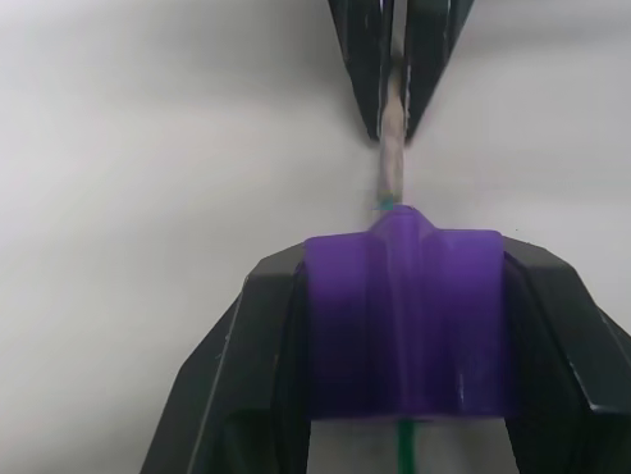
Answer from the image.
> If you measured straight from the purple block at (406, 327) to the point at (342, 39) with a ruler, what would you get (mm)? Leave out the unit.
59
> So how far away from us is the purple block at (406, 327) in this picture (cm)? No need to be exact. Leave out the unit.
7
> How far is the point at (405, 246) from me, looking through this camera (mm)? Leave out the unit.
78
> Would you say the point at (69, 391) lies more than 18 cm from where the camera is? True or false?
False
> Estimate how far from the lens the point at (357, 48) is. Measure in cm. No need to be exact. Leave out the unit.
10
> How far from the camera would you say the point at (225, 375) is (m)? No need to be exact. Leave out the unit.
0.06
